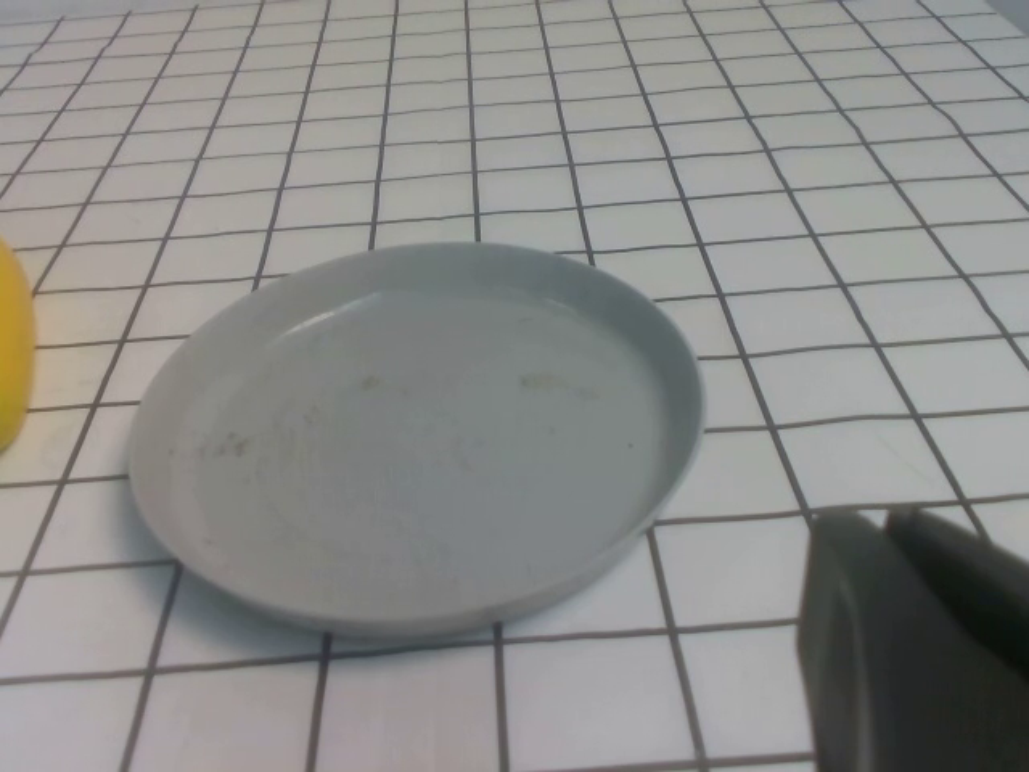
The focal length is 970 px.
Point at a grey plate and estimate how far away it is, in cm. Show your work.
Pixel: (418, 433)
Edges: (129, 439), (700, 439)
Size in the image = 700 - 129 = 571 px
True size ≈ 18.5 cm
Depth = focal length * true size / size in the image = 970 * 18.5 / 571 = 31.4 cm
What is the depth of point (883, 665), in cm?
7.1
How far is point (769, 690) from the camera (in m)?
0.25
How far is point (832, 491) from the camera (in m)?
0.31
